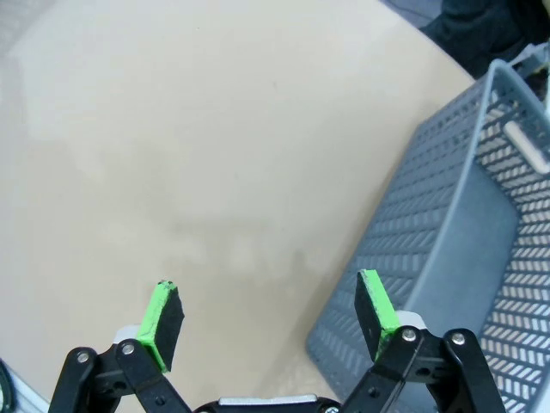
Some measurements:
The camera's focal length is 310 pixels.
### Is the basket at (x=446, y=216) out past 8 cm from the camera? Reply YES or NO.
YES

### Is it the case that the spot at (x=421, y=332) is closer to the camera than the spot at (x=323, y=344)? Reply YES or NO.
YES

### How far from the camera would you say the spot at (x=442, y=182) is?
20.1 cm

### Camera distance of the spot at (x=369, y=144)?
29.9 cm

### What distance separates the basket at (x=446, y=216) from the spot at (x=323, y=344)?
13.6 cm

